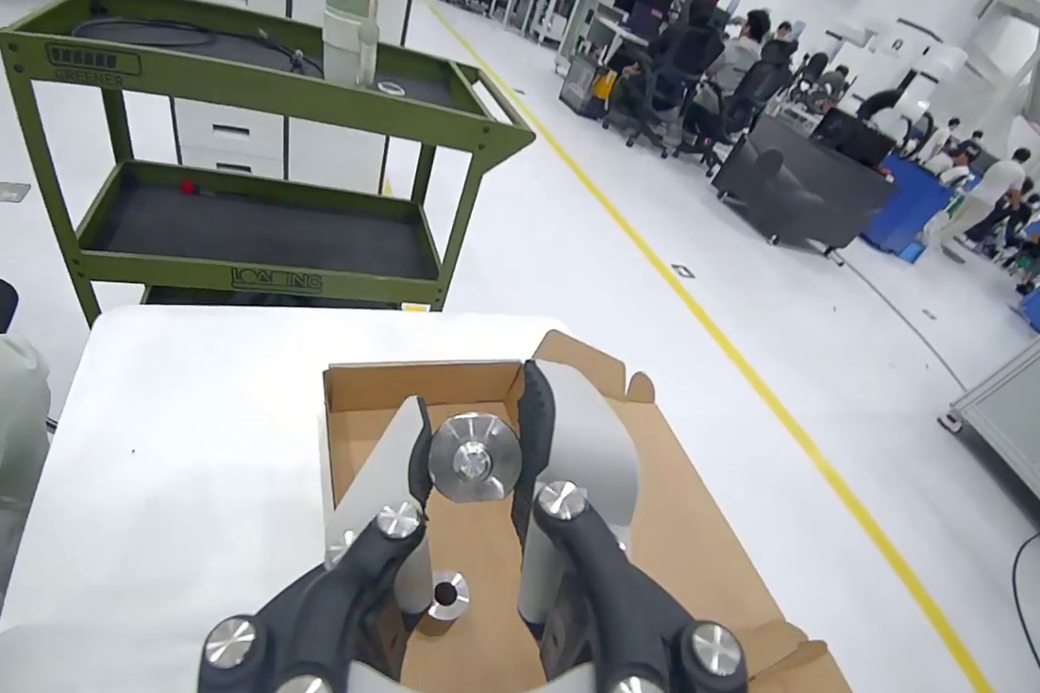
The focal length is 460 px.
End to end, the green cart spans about 73.0 cm.
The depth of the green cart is 85.8 cm.
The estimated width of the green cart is 51.2 cm.
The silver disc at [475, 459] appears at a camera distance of 11.1 cm.
